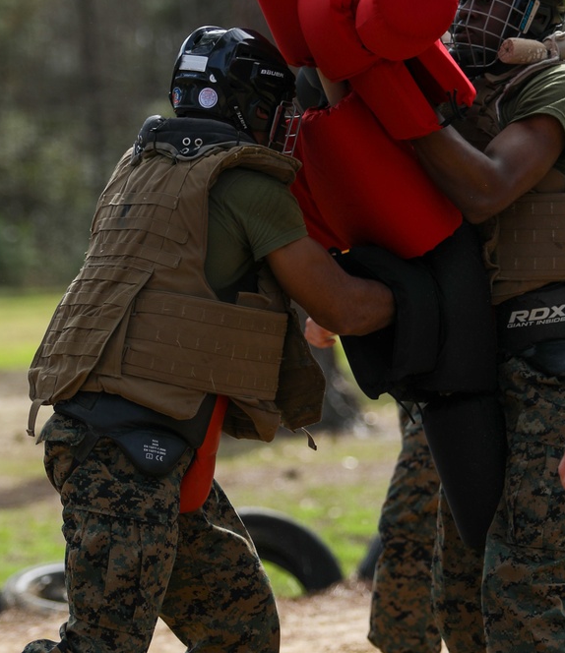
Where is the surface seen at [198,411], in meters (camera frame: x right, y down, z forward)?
(-0.22, 0.22, 7.12)

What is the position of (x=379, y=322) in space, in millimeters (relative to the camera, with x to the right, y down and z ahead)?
(262, -12, 7422)

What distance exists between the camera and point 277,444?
23849 millimetres

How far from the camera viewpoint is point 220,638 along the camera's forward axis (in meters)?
7.68

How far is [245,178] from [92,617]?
1.19 meters

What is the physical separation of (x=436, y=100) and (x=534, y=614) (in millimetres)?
1410

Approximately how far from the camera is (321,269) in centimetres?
715

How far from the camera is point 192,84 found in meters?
7.29

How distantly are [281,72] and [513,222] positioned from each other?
816mm

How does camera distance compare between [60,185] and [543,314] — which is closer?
[543,314]

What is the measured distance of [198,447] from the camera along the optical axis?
722 centimetres

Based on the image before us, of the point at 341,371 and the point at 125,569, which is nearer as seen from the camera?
the point at 125,569

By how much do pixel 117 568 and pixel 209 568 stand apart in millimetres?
711

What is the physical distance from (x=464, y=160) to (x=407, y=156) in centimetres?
24

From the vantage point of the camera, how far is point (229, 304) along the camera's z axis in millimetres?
7157

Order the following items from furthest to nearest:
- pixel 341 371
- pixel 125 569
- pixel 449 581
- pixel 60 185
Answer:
pixel 60 185 > pixel 341 371 > pixel 449 581 > pixel 125 569

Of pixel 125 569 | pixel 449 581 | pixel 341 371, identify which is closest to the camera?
pixel 125 569

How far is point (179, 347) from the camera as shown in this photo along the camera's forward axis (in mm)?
7035

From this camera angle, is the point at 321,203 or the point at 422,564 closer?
the point at 321,203

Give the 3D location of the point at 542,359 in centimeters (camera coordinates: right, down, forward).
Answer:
(72, 9, 756)

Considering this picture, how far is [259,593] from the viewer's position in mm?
7698

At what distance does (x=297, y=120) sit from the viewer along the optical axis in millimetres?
7615

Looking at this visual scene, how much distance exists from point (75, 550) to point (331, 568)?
23.4ft
